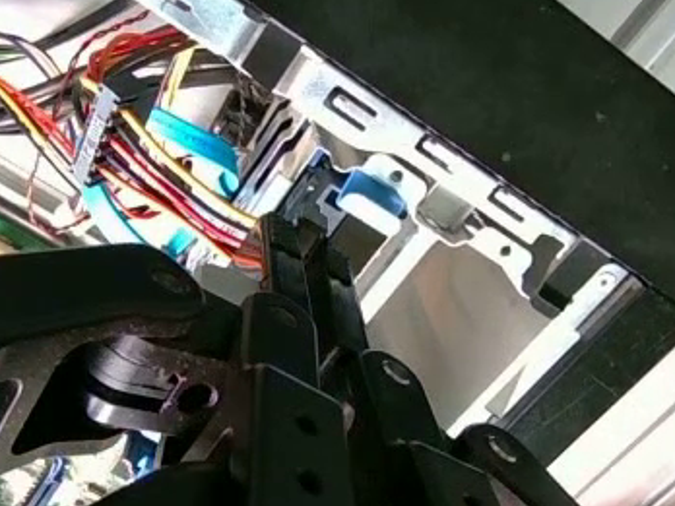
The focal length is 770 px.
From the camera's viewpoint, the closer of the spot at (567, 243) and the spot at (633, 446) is the spot at (567, 243).
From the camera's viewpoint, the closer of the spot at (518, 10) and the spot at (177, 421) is the spot at (177, 421).
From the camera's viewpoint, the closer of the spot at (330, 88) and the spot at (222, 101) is the spot at (330, 88).
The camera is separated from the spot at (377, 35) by 169 mm.
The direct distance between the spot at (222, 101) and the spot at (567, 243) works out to 180 mm.
